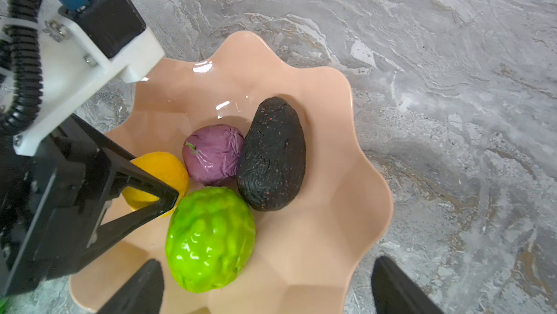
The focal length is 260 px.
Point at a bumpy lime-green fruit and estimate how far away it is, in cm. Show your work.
Pixel: (209, 238)
Endpoints: (165, 251), (255, 226)
Span in pixels = sqrt((255 - 165)**2 + (251 - 226)**2) = 93 px
Physical span ~ 6.6 cm
Depth = focal length * physical span / span in pixels = 260 * 6.6 / 93 = 18.5 cm
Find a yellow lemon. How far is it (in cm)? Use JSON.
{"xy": [163, 169], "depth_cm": 21.9}
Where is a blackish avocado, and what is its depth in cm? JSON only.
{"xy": [273, 153], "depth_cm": 20.6}
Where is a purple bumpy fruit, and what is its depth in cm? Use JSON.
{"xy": [213, 155], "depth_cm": 22.1}
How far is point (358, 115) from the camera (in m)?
0.268
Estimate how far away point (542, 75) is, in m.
0.250
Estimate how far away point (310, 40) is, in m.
0.308
